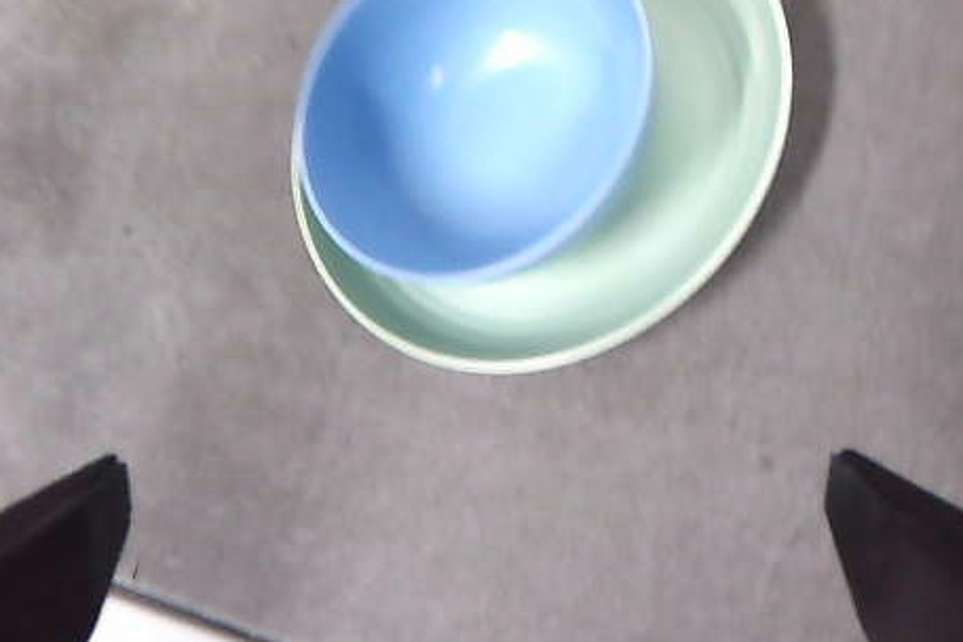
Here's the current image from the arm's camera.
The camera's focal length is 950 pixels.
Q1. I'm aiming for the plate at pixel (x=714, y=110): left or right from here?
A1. right

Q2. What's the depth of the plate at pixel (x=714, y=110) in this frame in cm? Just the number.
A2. 34.8

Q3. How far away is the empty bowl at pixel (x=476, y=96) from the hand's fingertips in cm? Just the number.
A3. 28.8

